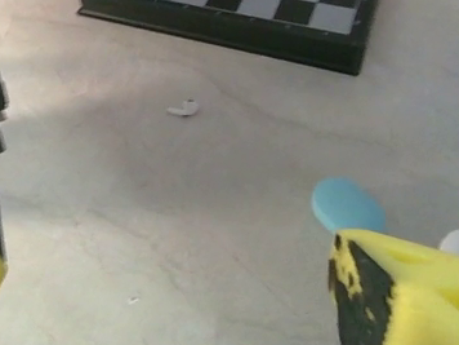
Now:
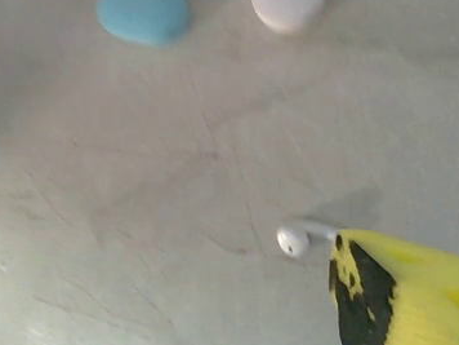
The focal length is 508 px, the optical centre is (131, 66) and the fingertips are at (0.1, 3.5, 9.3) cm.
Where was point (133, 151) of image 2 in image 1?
[278, 296]
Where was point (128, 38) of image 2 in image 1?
[322, 219]
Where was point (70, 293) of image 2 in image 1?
out of view
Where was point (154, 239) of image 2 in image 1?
out of view
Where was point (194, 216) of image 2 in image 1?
out of view
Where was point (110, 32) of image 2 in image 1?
[313, 206]
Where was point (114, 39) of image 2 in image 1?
[307, 210]
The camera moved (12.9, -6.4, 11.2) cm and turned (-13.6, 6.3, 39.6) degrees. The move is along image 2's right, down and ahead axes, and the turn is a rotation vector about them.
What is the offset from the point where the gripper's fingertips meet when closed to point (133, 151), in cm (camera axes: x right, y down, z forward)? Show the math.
Match in image 1: (278, 296)
Lens distortion: small
Corrected for the turn = (278, 296) rotated by (13.6, -6.3, -39.6) degrees = (282, 53)
Disparity in x = 282 - 133 = 149 px
Pixels from centre = 282 - 131 = 151 px
Depth = (focal length * move right - pixels from centre * move ahead) / disparity = (508 * 12.9 - 151 * 11.2) / 149 = (6553.2 - 1691.2) / 149 = 4862 / 149 = 32.6 cm
Right of the camera = (x - centre x) * depth / focal length = (133 - 131) * 32.6 / 508 = 0.1 cm
Down from the camera = (y - centre y) * depth / focal length = (151 - 66) * 32.6 / 508 = 5.5 cm
From the fingertips = (right, down, depth) - fingertips = (0.1, 5.5, 32.6) - (0.1, 3.5, 9.3) = (0.0, 2.0, 23.3) cm
Between the fingers? no
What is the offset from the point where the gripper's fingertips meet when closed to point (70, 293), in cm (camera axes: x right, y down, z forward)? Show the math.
Match in image 1: out of view, so can't triangulate
Depth: about 31.2 cm
Right of the camera = (x - centre x) * depth / focal length = (70 - 131) * 31.2 / 508 = -3.7 cm
Down from the camera = (y - centre y) * depth / focal length = (293 - 66) * 31.2 / 508 = 13.9 cm
From the fingertips = (right, down, depth) - fingertips = (-3.7, 13.9, 31.2) - (0.1, 3.5, 9.3) = (-3.8, 10.4, 21.9) cm
Between the fingers? no
